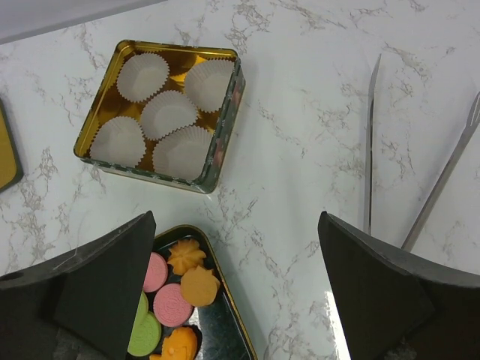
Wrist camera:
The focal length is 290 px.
> To put the tray @ column 109, row 105 at the image centre by sliding the object itself, should it move right or left?
right
> If a tool sits on the left side of the cup liner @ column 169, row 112 in the camera's view and pushes it sideways, will the cup liner move away from the gripper?
no
